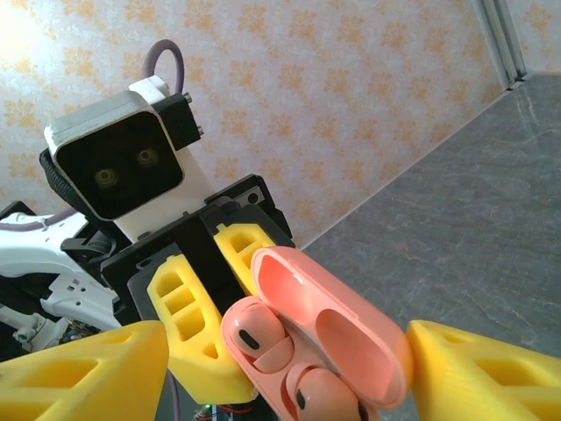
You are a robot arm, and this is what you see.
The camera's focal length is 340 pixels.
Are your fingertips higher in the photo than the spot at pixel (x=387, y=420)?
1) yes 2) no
1

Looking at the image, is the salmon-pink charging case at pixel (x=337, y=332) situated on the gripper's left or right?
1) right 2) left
1

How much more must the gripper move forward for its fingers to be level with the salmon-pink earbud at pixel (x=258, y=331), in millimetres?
6mm

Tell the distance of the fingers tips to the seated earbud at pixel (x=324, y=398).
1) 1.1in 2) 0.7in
2

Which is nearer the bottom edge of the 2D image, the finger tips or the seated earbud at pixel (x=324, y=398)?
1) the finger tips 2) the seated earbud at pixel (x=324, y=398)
2

